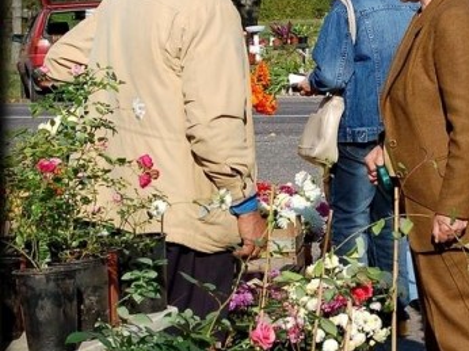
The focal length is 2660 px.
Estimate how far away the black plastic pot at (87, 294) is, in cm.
733.7
